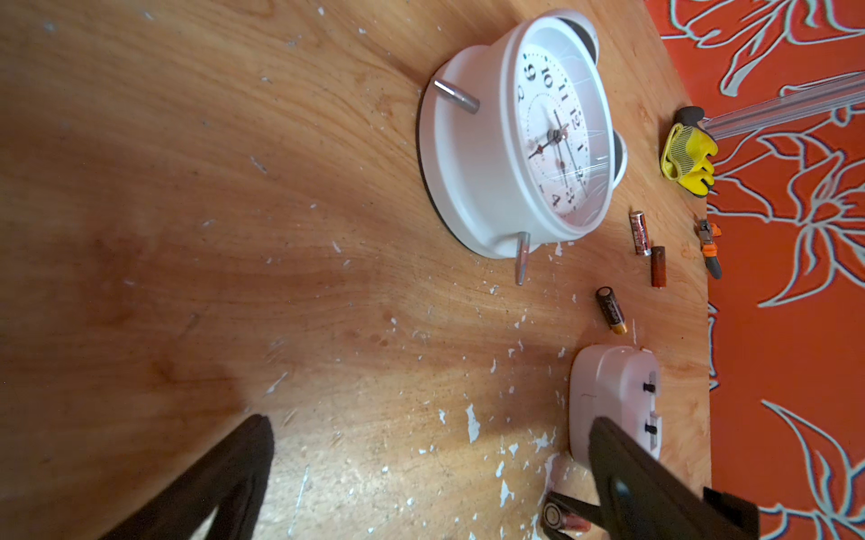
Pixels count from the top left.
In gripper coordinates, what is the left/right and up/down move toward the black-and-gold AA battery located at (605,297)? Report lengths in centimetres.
You'd move 15.1 cm to the right and 6.2 cm down.
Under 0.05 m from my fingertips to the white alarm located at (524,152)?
no
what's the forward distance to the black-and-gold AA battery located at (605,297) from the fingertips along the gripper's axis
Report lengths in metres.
It's 0.168 m.
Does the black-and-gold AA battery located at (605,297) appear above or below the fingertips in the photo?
The black-and-gold AA battery located at (605,297) appears above the fingertips in the photo.
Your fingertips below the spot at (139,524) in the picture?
No.
